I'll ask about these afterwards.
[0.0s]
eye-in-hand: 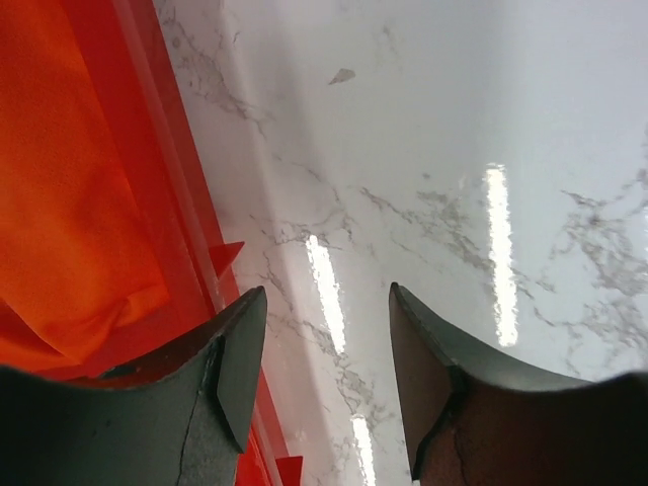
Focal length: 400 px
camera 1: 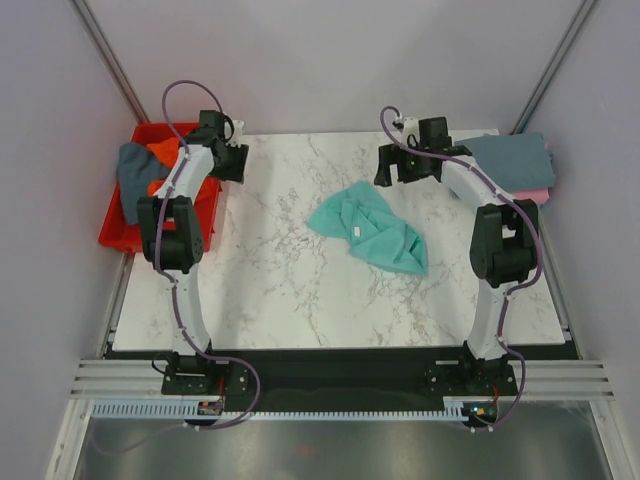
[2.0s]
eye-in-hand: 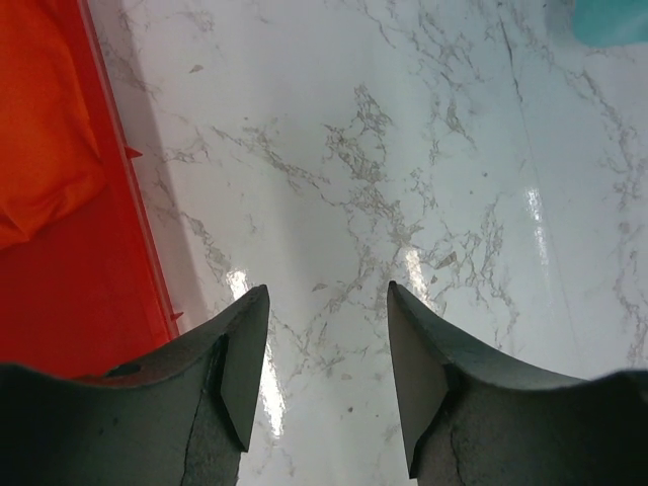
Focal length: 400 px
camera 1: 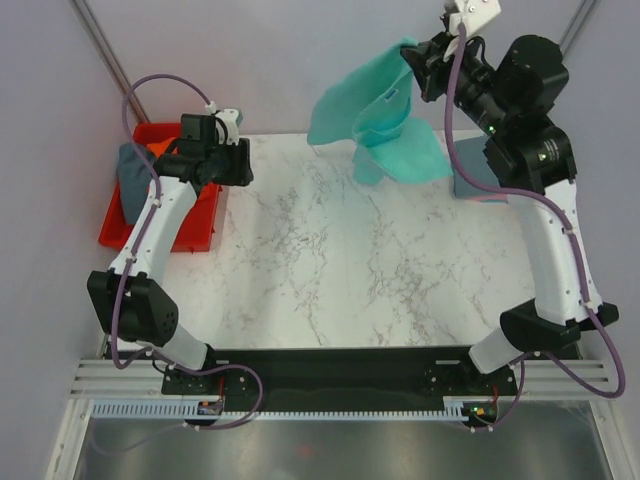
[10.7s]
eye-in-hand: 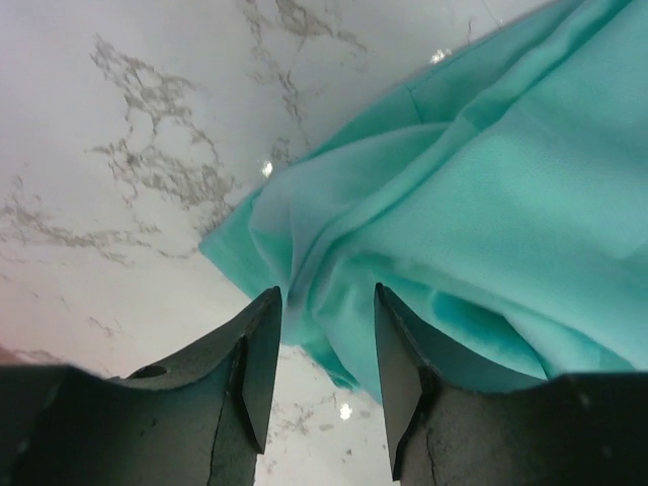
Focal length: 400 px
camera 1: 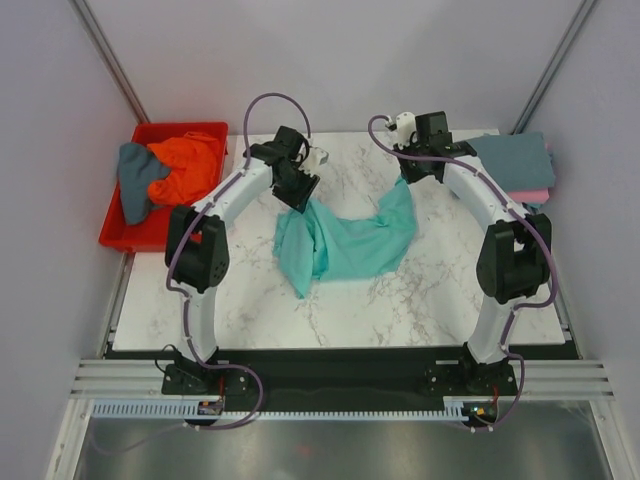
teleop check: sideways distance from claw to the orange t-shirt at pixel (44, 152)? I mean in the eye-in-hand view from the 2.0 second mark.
Left: 22.3 centimeters
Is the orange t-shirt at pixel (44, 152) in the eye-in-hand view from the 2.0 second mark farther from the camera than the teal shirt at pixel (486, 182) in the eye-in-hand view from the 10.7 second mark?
Yes
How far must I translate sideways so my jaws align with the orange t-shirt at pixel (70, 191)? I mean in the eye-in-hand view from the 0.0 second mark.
Left: 10.4 centimeters
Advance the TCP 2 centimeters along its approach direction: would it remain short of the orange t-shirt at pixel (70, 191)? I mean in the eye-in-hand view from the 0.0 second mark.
Yes
